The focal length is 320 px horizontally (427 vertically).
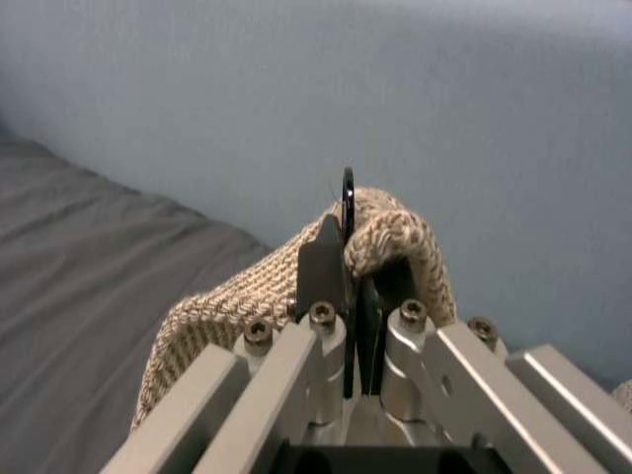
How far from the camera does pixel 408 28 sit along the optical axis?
0.43m

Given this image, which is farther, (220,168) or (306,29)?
(220,168)

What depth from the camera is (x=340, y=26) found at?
45.7cm

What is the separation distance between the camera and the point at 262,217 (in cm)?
59.7

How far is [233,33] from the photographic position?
0.51 meters

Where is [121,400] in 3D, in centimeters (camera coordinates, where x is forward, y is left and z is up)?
(34.3, 20.5, -13.2)

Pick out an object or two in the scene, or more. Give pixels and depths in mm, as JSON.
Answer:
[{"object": "knit", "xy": [395, 248], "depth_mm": 97}]

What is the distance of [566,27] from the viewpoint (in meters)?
0.39

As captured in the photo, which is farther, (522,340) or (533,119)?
(522,340)

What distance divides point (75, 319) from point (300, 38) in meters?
0.42

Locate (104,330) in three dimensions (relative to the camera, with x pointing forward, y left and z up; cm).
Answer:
(39.7, 25.9, -8.7)

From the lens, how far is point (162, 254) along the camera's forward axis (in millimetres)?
514

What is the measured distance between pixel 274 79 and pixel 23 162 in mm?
565

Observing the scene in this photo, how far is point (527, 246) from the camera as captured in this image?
0.47m

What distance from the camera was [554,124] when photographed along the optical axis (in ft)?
1.36

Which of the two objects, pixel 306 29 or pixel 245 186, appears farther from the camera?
pixel 245 186

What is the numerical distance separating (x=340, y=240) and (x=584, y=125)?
45.9cm

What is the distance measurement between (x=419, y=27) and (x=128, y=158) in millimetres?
571
